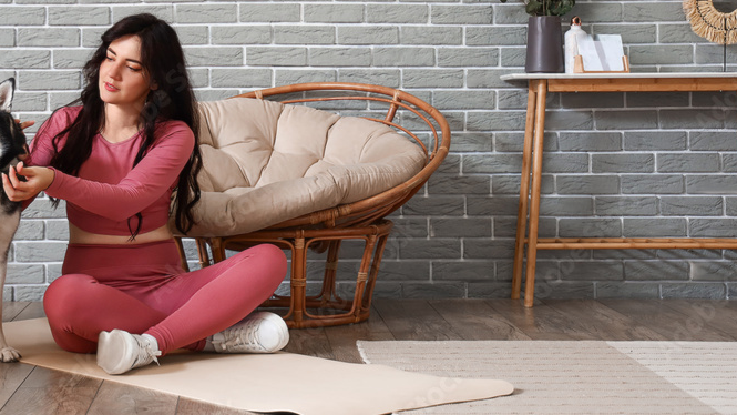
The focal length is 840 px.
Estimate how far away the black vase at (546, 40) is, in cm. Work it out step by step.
Edges: (544, 15), (544, 72)
Physical size ≈ 20.3 cm
Size in pixels = 72 − 15 = 57 px
Depth = focal length × physical size / size in pixels = 840 × 20.3 / 57 = 299.2 cm
